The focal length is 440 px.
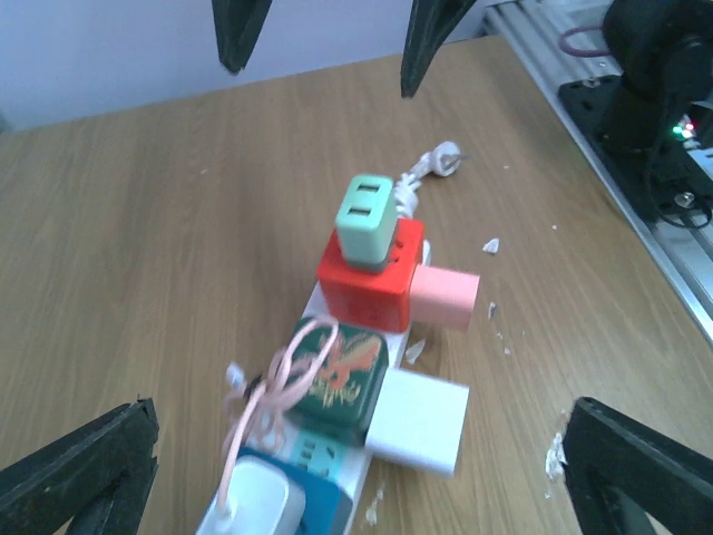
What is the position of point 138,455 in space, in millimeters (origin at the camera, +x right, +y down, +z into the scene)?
(-44, 38, 89)

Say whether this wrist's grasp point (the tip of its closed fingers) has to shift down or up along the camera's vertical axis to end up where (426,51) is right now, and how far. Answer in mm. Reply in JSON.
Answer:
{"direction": "up", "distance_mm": 130}

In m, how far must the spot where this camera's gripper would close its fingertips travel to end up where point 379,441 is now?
0.16

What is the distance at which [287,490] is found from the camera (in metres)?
0.17

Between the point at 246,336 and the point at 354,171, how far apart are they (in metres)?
0.21

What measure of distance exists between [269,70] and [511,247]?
1.436 ft

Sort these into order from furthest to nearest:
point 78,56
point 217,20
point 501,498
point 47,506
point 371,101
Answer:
1. point 78,56
2. point 371,101
3. point 501,498
4. point 217,20
5. point 47,506

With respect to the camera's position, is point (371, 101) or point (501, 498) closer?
point (501, 498)

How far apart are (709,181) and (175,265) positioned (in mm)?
492

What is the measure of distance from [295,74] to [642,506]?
1.977 ft

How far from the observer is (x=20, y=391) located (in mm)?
359

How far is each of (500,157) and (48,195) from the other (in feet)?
1.66

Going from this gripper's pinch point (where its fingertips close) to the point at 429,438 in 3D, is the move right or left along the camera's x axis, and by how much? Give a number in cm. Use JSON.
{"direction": "right", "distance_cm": 4.0}

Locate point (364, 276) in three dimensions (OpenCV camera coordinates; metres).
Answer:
(0.006, 0.003, 0.273)

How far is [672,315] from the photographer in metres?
0.33

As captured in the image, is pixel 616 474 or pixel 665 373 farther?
pixel 665 373

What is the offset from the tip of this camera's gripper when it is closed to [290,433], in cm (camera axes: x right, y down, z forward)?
(-4.0, 6.4, 17.2)

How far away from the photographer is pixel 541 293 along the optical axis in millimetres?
353

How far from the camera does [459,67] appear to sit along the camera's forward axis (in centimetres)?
54.1

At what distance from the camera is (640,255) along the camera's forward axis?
0.36 meters

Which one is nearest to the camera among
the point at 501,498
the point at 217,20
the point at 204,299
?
the point at 217,20

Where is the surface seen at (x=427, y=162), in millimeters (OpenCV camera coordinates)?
(71, -109, 432)

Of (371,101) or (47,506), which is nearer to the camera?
(47,506)

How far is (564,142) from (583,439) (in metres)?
0.43

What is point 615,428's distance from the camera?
0.247 feet

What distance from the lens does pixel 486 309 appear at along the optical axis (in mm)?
351

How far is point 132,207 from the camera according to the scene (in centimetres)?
46.9
